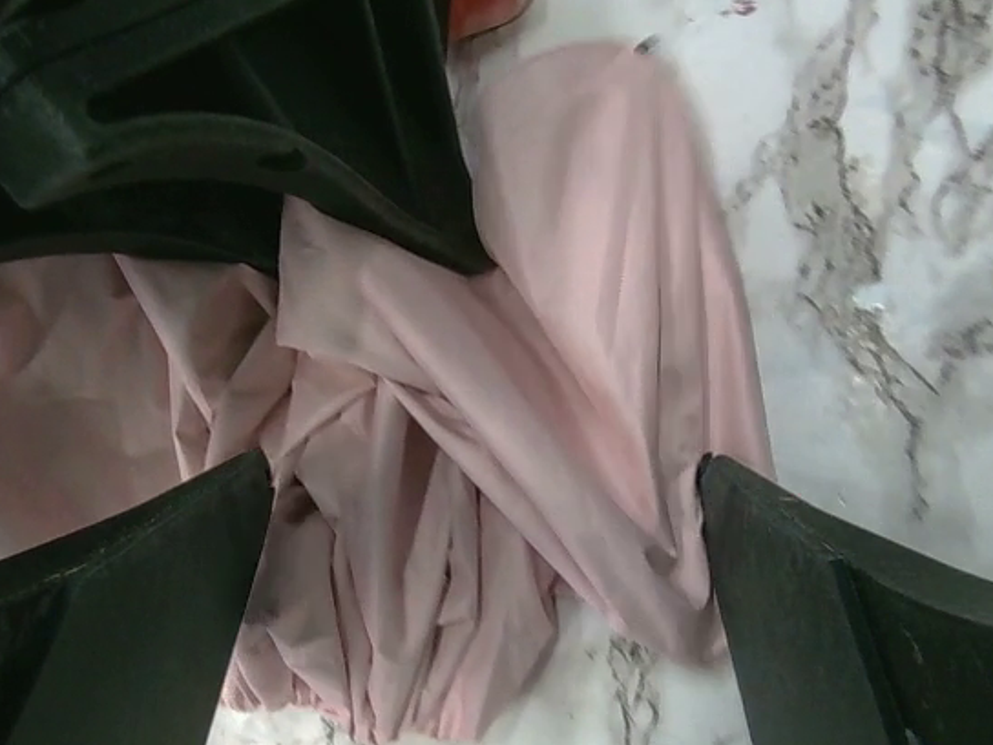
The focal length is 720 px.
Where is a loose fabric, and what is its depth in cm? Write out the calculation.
Position in the image: (473, 486)
Edges: (280, 251), (436, 736)
Size in pixels = √((436 − 280)² + (736 − 251)²) = 509 px
Physical size ≈ 11.7 cm
Depth = focal length × physical size / size in pixels = 720 × 11.7 / 509 = 16.6 cm
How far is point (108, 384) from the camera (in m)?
0.17
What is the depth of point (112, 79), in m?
0.09
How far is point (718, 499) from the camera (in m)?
0.14
